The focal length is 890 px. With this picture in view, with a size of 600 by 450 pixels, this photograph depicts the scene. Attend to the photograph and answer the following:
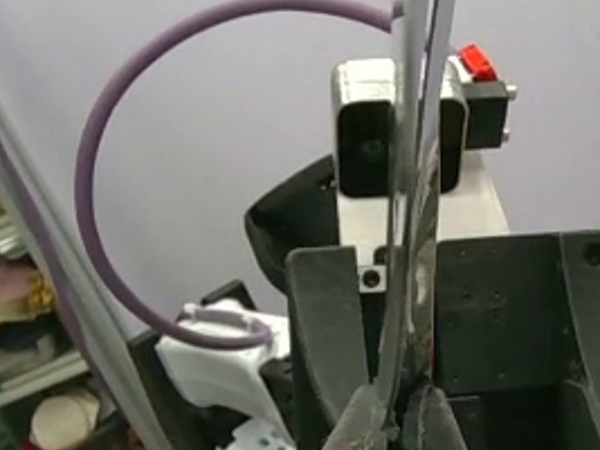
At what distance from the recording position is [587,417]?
24.1 centimetres

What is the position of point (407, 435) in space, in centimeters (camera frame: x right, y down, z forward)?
(1.4, 2.8, 11.6)

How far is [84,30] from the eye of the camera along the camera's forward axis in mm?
758

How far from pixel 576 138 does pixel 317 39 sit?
0.222 m

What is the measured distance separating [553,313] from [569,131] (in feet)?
1.508

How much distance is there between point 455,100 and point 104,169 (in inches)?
21.92

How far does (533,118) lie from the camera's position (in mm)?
702

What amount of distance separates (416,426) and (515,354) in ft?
0.528

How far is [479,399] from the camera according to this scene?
264 millimetres

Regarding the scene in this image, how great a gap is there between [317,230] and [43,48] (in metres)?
0.488

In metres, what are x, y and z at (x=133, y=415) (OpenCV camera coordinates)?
(-0.146, 0.171, 0.812)

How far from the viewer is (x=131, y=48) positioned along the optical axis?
29.68 inches

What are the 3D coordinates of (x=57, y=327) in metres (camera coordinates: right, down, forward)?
(-0.667, 0.290, 2.586)

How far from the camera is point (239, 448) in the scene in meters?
0.615

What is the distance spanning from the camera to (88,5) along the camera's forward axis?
29.53 inches

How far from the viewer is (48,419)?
266.7cm

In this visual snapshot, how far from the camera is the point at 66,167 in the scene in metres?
0.795
